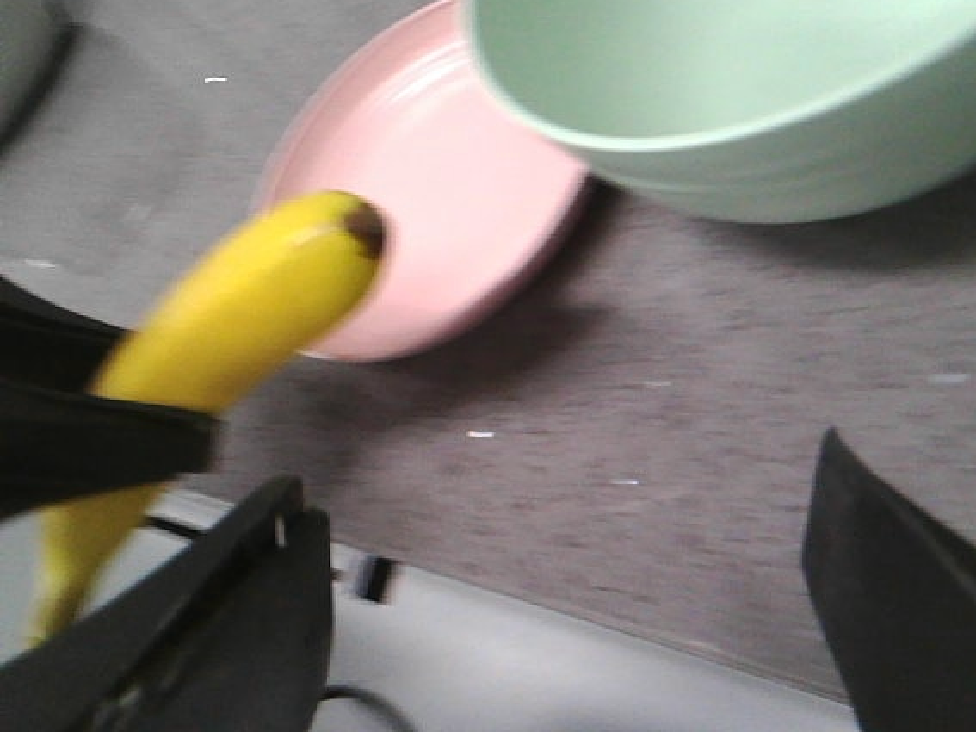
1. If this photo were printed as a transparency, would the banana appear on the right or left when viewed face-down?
right
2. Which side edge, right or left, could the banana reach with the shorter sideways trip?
left
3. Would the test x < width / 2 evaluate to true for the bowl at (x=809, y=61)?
no
